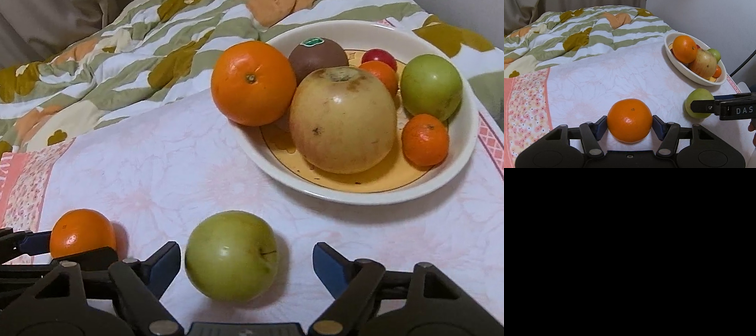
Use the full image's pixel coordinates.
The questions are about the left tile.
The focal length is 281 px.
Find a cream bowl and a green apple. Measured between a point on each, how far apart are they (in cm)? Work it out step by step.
Cream bowl: at (335, 194), depth ≈ 15.1 cm
Green apple: at (232, 255), depth ≈ 13.9 cm
Offset in the image plane ≈ 6.4 cm
Depth offset = 15.1 − 13.9 = 1.2 cm
Distance = √(offset in the image plane² + depth offset²) = √(6.4² + 1.2²) = 6.5 cm
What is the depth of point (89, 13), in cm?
98.5
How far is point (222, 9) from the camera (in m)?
0.749
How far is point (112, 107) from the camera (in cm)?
64.3
